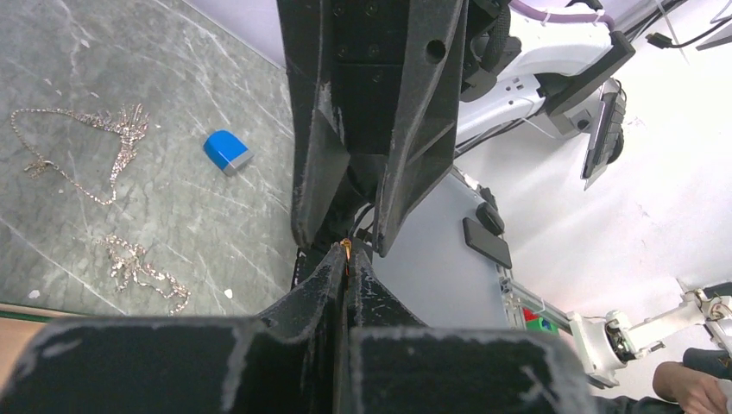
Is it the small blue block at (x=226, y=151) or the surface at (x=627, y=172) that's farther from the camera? The surface at (x=627, y=172)
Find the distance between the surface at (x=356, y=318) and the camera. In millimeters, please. 78 mm
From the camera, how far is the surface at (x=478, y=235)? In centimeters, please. 83.3 cm
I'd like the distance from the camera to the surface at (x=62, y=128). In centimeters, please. 36.8 cm
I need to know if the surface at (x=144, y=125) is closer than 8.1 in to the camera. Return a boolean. False
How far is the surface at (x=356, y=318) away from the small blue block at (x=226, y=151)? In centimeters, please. 43.4 cm
